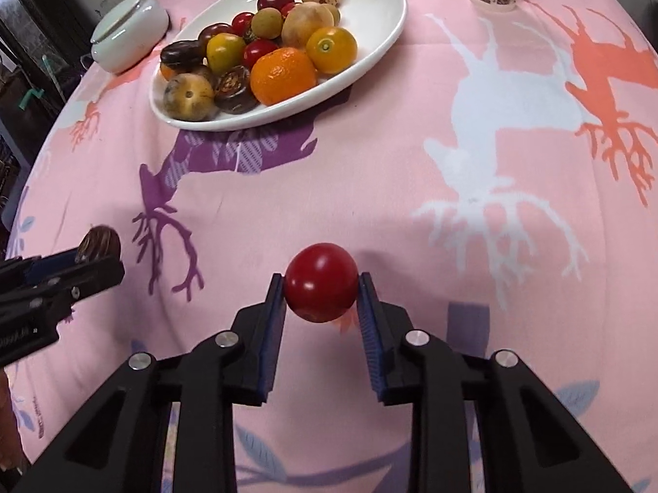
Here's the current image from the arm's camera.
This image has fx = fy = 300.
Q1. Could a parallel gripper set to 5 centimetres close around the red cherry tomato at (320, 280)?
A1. yes

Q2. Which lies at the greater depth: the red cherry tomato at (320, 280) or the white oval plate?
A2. white oval plate

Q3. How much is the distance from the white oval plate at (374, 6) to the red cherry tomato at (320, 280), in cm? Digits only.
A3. 26.2

